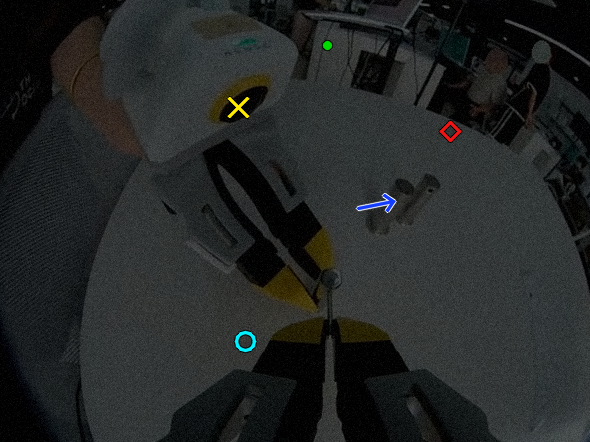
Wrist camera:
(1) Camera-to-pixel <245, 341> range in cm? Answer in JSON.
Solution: {"value_cm": 15.0}
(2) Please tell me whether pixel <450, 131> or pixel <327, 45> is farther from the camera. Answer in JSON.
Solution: {"value": "pixel <327, 45>"}
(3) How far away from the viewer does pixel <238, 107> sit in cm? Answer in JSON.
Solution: {"value_cm": 8.1}
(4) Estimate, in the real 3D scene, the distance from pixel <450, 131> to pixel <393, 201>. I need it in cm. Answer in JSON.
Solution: {"value_cm": 41.0}
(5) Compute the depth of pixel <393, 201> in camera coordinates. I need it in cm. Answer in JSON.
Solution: {"value_cm": 17.8}
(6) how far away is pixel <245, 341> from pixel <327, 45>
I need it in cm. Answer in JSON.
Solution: {"value_cm": 200.9}
